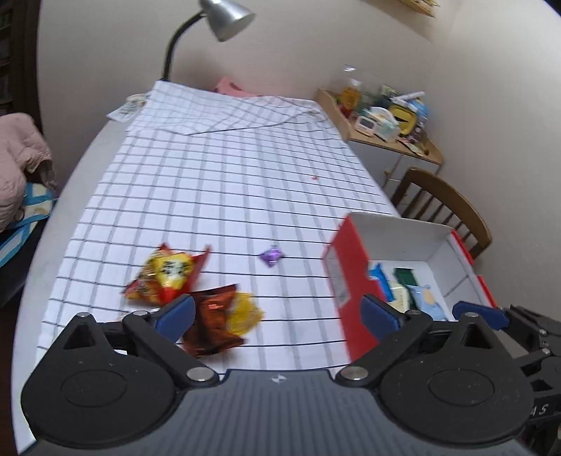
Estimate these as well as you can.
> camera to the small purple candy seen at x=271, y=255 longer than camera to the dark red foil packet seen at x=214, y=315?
yes
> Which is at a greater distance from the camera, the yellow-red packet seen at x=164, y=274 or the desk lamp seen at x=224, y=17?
the desk lamp
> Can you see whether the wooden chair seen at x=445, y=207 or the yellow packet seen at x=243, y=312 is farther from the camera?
the wooden chair
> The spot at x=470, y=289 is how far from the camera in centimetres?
40.5 cm
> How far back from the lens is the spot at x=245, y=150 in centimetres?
65.9 cm
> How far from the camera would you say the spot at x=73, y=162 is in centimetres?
94.1 cm
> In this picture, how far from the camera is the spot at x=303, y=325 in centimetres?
36.3 cm
